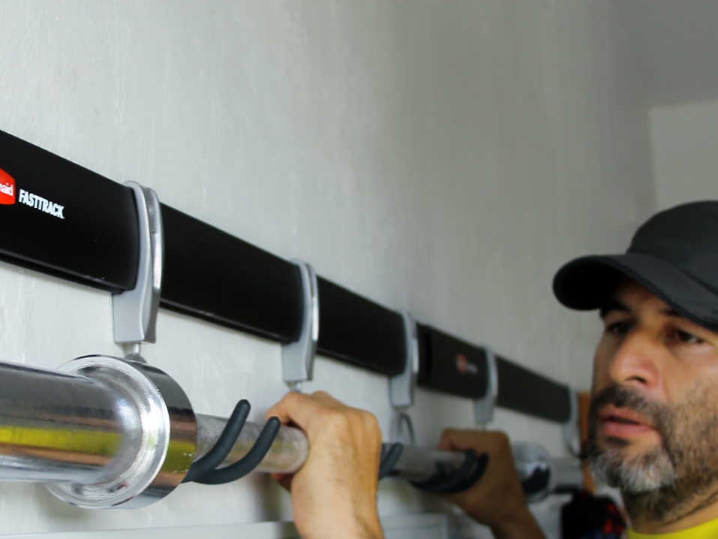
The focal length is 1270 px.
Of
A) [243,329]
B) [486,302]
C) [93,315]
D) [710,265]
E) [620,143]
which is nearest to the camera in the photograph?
[93,315]

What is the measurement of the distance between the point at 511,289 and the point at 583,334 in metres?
0.65

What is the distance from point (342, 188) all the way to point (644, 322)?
0.43 metres

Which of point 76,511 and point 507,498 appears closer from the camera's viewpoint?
point 76,511

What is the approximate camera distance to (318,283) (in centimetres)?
114

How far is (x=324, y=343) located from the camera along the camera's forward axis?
116 cm

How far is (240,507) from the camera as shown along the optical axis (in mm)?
1031

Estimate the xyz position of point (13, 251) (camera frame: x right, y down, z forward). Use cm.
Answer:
(-19, -1, 70)

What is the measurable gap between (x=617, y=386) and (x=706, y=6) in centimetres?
206

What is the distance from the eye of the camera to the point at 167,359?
914 millimetres

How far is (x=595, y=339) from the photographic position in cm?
279

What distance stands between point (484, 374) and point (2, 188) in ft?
3.63

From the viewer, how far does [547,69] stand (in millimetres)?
2442

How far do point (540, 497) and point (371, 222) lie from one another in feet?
2.13

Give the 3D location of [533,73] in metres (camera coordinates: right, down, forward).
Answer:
(0.31, -0.34, 2.30)

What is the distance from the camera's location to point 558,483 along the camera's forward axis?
196 cm

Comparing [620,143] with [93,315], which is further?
[620,143]

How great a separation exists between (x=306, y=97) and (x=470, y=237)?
0.62 metres

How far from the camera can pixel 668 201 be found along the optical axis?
414 cm

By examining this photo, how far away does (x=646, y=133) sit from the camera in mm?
4049

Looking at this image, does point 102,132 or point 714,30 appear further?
point 714,30

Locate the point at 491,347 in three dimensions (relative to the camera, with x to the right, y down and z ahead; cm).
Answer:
(20, 12, 189)

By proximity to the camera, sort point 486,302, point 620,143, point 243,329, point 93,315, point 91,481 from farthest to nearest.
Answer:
point 620,143, point 486,302, point 243,329, point 93,315, point 91,481
